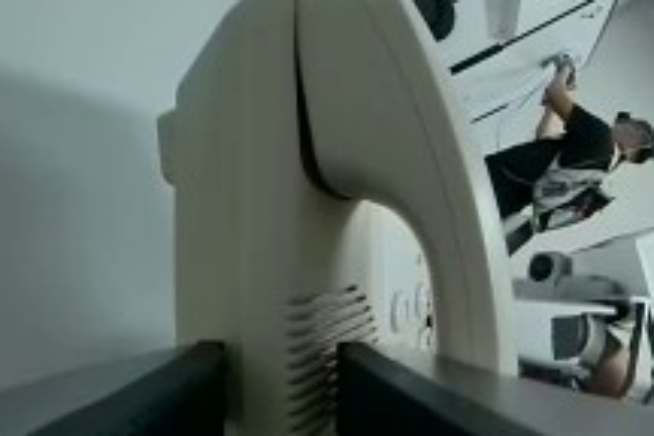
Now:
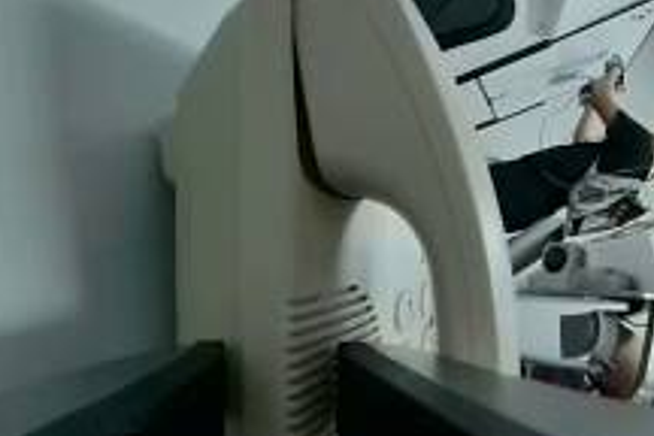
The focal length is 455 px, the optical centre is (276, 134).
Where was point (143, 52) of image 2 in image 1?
[33, 81]
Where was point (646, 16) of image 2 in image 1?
[596, 14]
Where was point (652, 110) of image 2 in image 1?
[610, 104]
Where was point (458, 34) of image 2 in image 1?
hidden
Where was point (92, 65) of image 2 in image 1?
out of view
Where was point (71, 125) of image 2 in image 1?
out of view
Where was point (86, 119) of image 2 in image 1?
out of view
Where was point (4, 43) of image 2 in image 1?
out of view
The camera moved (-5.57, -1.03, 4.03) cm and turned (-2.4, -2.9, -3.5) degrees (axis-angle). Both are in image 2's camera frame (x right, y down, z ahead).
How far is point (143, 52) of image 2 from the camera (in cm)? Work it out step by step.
Same point in image 1: (33, 81)
Lens distortion: too large to triangulate
Depth ≈ 17.7 cm
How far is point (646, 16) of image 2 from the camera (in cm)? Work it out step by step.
Same point in image 1: (596, 14)
Lens distortion: too large to triangulate
Depth ≈ 160.7 cm
